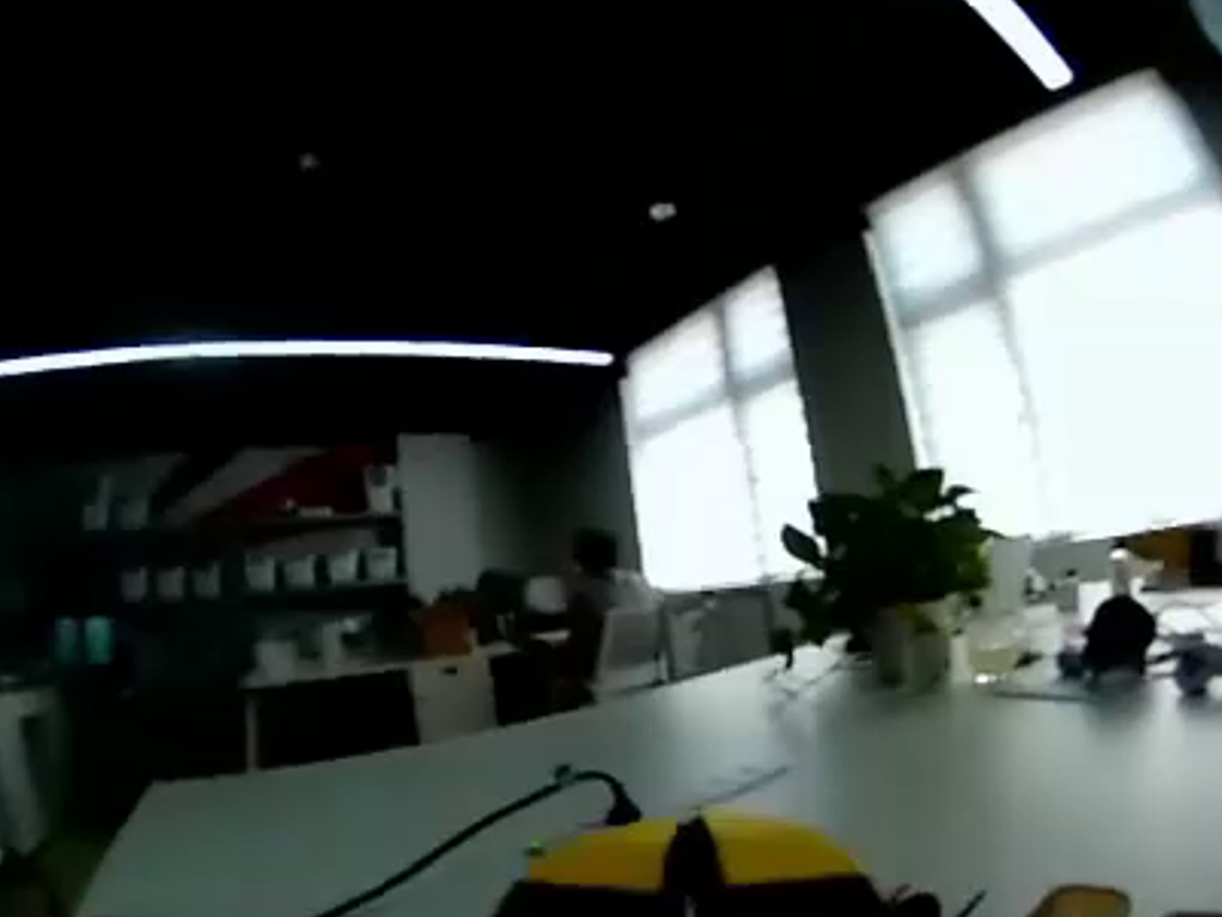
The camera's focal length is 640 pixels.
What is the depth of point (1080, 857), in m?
0.329
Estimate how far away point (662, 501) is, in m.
4.351
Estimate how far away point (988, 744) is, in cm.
60.9
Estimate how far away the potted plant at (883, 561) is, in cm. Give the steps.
True size ≈ 31.3 cm
Opposite edges: (848, 636), (927, 471)
Size in the image = √((927 - 848)² + (636 - 471)²) = 183 px
Distance = focal length × true size / size in the image = 640 × 31.3 / 183 = 109.5 cm
